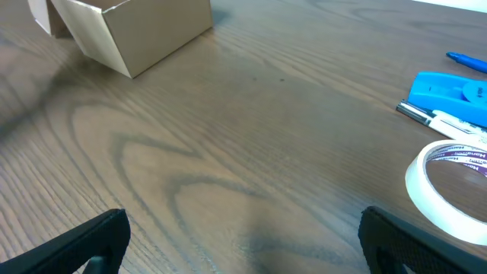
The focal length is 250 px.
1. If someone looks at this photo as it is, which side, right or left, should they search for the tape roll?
right
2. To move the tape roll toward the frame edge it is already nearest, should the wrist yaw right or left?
left
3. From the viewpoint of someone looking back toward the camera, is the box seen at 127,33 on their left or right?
right
